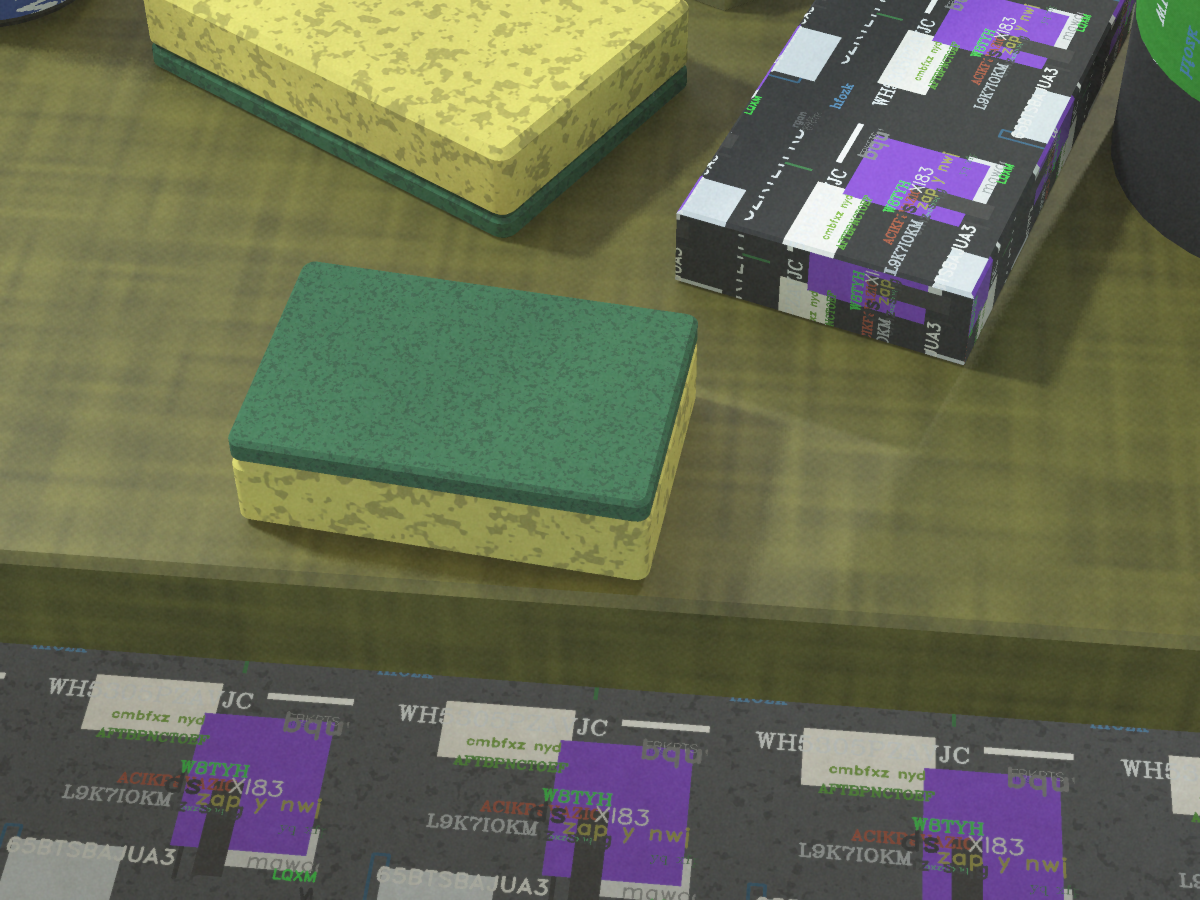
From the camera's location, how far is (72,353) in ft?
1.769

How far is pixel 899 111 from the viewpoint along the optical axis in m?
0.561

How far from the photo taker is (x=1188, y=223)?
55.5cm

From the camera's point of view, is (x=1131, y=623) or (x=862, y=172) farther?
(x=862, y=172)

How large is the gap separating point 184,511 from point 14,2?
0.173 meters

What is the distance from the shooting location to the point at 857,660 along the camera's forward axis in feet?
1.625

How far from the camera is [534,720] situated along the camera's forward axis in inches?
53.82

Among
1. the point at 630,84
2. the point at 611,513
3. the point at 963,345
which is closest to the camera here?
the point at 611,513

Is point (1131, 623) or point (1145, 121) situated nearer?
point (1131, 623)

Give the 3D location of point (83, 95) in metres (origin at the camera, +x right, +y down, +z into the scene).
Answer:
(-0.126, -0.087, 0.602)

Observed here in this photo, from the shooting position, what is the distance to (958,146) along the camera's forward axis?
0.553m

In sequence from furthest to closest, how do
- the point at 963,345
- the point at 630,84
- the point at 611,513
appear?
the point at 630,84, the point at 963,345, the point at 611,513

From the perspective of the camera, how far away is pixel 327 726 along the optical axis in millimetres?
1365

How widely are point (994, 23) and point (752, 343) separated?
0.353 ft

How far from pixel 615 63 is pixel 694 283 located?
5.8 cm

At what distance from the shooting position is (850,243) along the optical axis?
0.531m

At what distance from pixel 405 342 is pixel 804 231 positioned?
0.092 m

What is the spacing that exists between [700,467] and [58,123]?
0.190 meters

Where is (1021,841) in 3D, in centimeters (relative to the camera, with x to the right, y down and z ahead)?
(22.4, 20.8, 130.9)

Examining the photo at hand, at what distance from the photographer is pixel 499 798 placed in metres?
1.331

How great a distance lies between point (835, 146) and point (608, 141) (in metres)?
0.058

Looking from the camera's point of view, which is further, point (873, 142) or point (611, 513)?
point (873, 142)

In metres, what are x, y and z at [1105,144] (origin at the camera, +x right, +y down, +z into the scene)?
(0.120, -0.073, 0.586)
